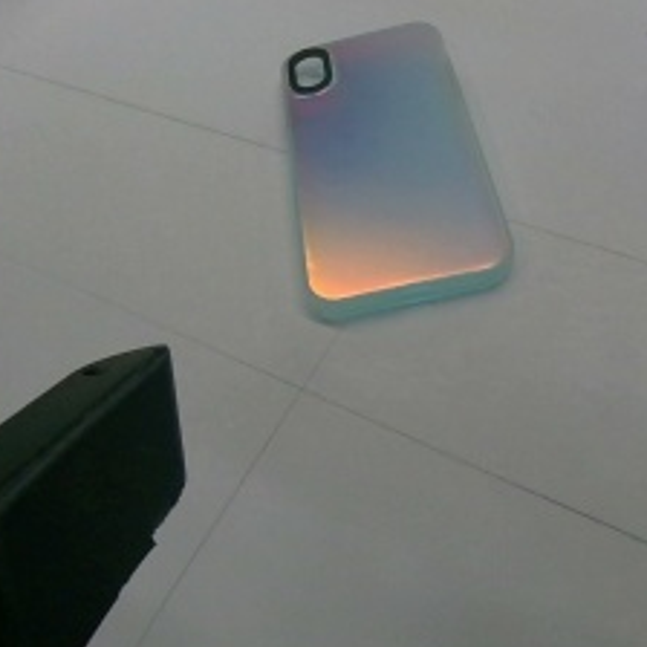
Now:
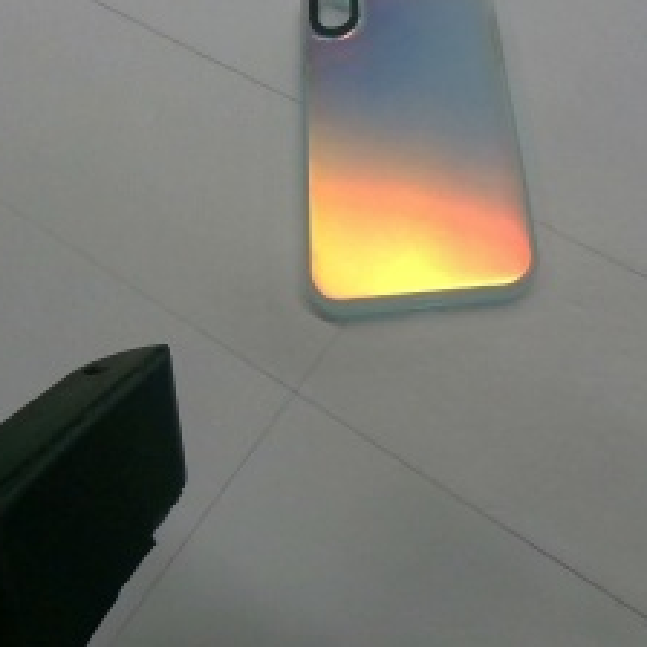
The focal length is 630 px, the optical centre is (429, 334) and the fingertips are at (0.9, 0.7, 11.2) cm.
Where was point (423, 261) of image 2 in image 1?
[407, 259]
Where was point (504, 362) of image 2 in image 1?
[493, 338]
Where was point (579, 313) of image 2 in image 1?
[557, 289]
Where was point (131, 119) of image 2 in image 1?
[135, 182]
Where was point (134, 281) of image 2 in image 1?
[144, 312]
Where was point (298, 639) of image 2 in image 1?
[329, 614]
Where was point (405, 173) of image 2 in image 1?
[384, 190]
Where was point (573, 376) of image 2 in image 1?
[560, 344]
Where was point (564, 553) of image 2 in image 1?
[576, 500]
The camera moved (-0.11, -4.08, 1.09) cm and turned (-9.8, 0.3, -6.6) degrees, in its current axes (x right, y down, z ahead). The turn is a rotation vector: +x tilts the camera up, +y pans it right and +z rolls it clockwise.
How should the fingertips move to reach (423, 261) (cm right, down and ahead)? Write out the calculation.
Match in image 1: (407, 259)
Lens distortion: small
Without the rotation = (407, 259) rotated by (9.8, -0.3, 6.6) degrees = (418, 144)
Parallax in y = 144 - 261 = -117 px
Pixels from centre = 144 - 334 = -190 px
Depth = (focal length * move down - pixels from centre * move ahead) / parallax = (630 * (-4.08) - (-190) * 1.09) / (-117) = (-2570.4 - (-207.1)) / (-117) = -2363.3 / (-117) = 20.2 cm
Right of the camera = (x - centre x) * depth / focal length = (423 - 429) * 20.2 / 630 = -0.2 cm
Down from the camera = (y - centre y) * depth / focal length = (261 - 334) * 20.2 / 630 = -2.3 cm
Offset = (right, down, depth) - fingertips = (-0.2, -2.3, 20.2) - (0.9, 0.7, 11.2) = (-1.1, -3.0, 9.0) cm
Between the fingers? no
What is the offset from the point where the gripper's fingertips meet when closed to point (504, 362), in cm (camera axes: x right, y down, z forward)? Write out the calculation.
Match in image 1: (493, 338)
Lens distortion: small
Without the rotation = (493, 338) rotated by (9.8, -0.3, 6.6) degrees = (496, 237)
Parallax in y = 237 - 362 = -125 px
Pixels from centre = 237 - 334 = -97 px
Depth = (focal length * move down - pixels from centre * move ahead) / parallax = (630 * (-4.08) - (-97) * 1.09) / (-125) = (-2570.4 - (-105.73)) / (-125) = -2464.67 / (-125) = 19.7 cm
Right of the camera = (x - centre x) * depth / focal length = (504 - 429) * 19.7 / 630 = 2.3 cm
Down from the camera = (y - centre y) * depth / focal length = (362 - 334) * 19.7 / 630 = 0.9 cm
Offset = (right, down, depth) - fingertips = (2.3, 0.9, 19.7) - (0.9, 0.7, 11.2) = (1.4, 0.2, 8.5) cm
Between the fingers? no
